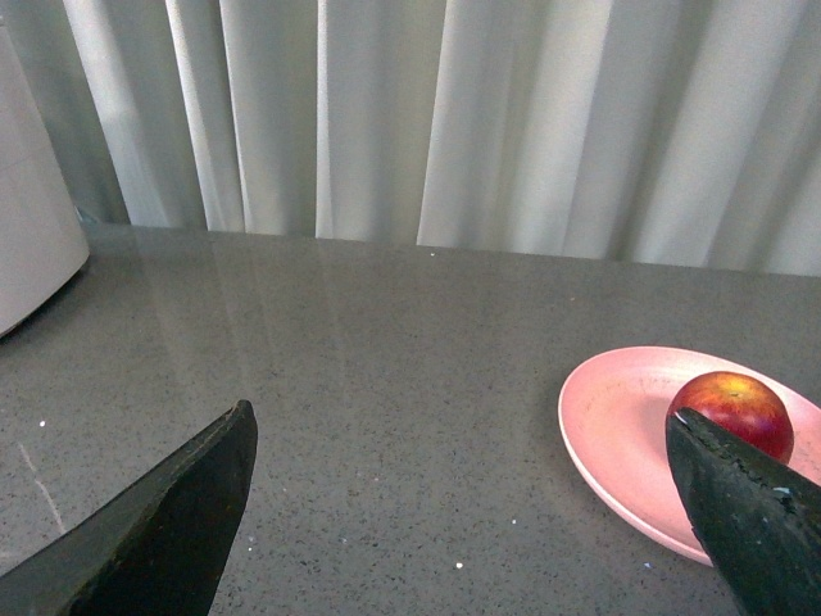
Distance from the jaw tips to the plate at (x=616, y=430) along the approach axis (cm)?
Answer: 24.3 cm
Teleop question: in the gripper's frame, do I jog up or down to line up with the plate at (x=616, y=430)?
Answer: down
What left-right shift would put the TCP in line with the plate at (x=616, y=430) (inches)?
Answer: 6.5 in to the right
